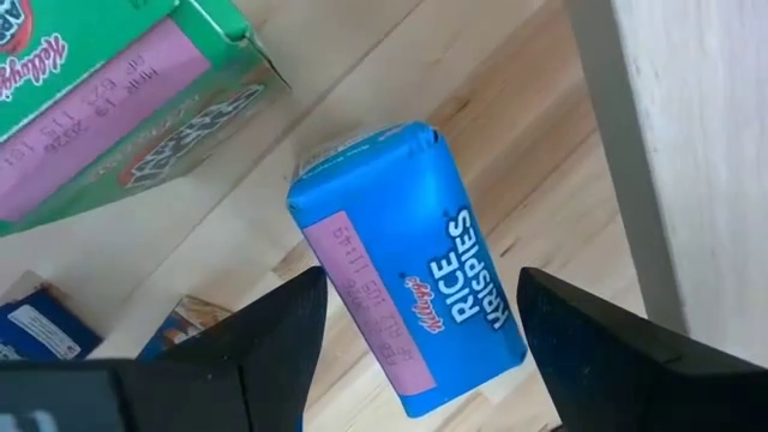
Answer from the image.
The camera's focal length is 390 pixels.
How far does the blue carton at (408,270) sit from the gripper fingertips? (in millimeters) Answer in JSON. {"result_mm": 18}
